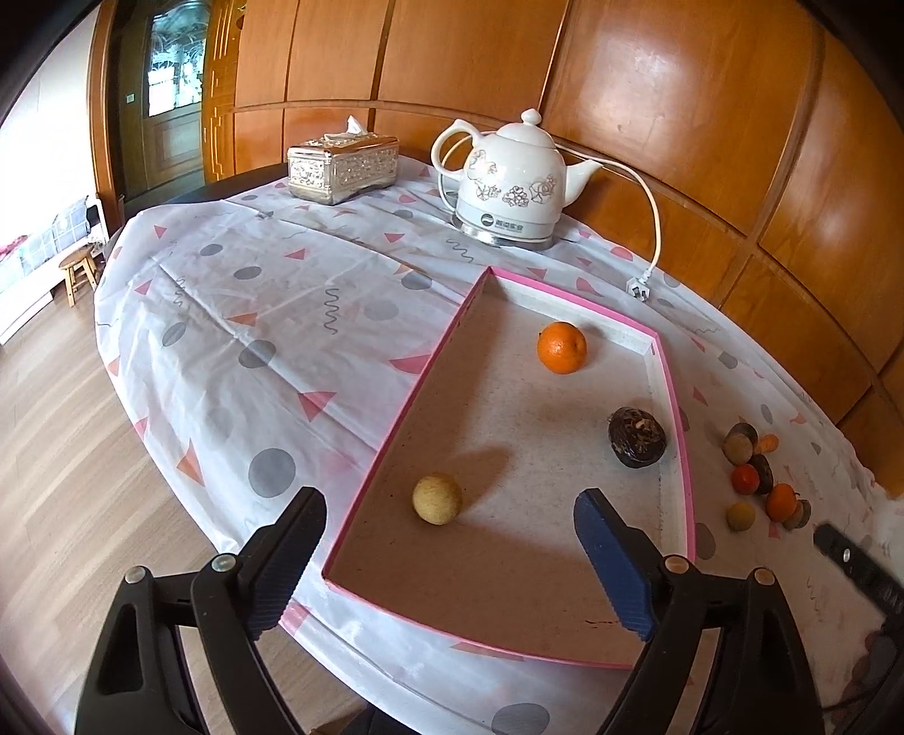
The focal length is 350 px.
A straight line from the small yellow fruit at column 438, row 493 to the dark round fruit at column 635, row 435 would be 142 millimeters long.
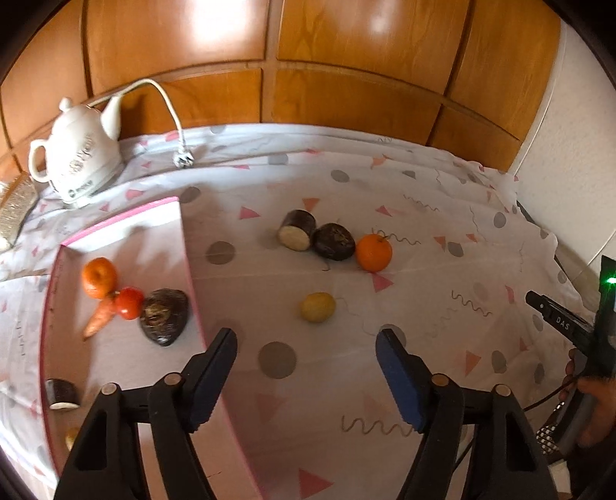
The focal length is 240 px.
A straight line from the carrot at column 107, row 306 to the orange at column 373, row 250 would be 257 millimeters long.
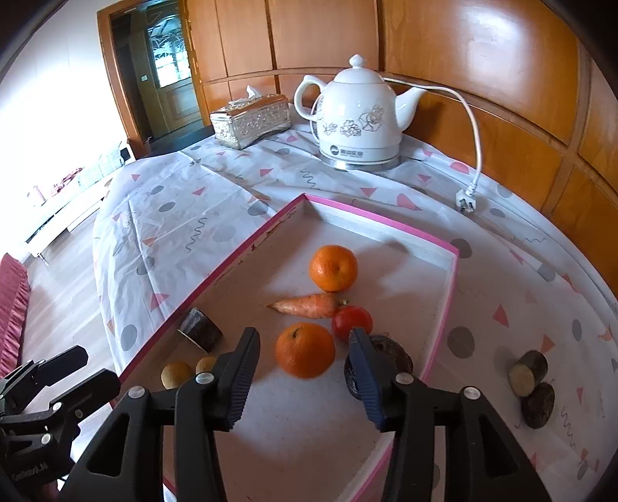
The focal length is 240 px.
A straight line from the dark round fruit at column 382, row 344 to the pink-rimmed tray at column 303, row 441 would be 89 millimeters long.
